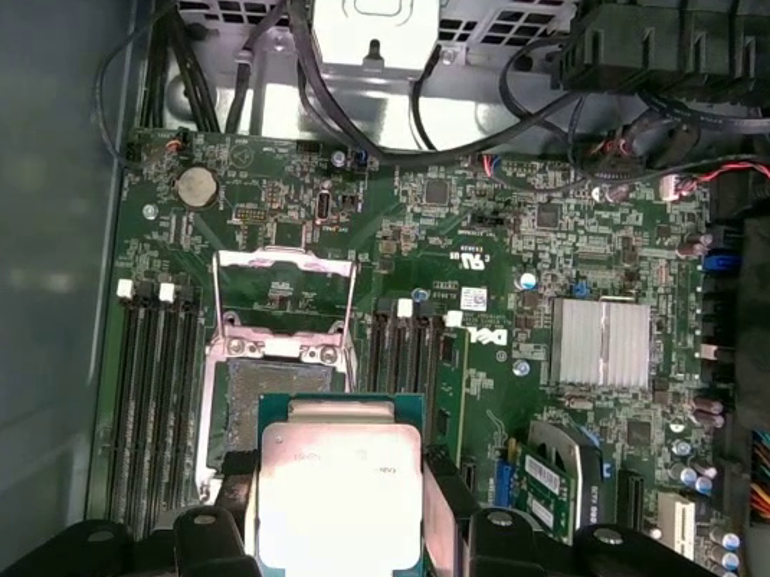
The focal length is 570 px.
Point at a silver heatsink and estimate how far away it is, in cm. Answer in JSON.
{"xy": [602, 337], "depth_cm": 27.8}
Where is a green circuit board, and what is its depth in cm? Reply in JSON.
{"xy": [439, 236], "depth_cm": 29.3}
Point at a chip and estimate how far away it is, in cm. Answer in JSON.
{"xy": [435, 189], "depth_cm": 29.5}
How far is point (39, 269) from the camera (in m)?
0.218
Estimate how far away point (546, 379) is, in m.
0.286
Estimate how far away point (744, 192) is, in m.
0.271
